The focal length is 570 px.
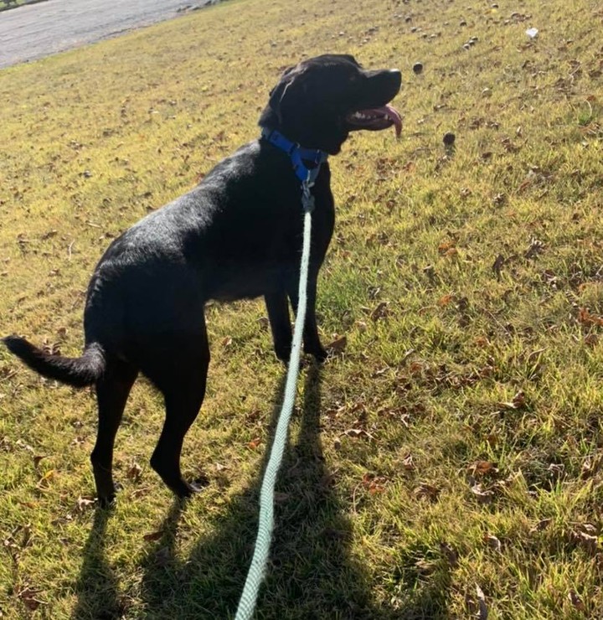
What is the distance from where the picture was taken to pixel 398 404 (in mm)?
3182

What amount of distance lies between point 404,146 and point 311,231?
3516 mm

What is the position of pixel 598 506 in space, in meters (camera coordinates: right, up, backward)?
(1.19, -0.79, -2.27)

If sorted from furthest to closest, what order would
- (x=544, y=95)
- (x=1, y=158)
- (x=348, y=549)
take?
(x=1, y=158) > (x=544, y=95) > (x=348, y=549)

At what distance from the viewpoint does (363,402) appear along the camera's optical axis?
328 cm

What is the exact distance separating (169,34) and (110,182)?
10951 mm

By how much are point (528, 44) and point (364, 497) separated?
7.45m

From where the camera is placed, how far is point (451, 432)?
9.33ft

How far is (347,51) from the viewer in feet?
34.0

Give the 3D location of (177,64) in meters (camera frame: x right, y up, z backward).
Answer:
(-2.99, 5.92, -13.71)

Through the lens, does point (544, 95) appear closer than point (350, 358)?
No

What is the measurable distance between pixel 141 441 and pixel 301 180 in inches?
73.5

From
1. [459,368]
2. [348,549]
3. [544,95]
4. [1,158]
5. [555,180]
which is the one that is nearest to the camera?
[348,549]

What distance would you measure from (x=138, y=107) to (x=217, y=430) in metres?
9.66

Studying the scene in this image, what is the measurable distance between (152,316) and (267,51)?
11320mm

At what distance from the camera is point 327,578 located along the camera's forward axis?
2418 mm

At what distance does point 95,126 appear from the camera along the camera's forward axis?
35.7 ft

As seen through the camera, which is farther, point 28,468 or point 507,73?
point 507,73

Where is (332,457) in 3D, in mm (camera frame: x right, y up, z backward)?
(162, -783, -3002)

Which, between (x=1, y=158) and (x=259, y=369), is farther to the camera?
(x=1, y=158)

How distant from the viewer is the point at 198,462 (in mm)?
3225

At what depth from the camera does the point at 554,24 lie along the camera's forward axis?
326 inches

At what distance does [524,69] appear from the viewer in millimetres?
7215
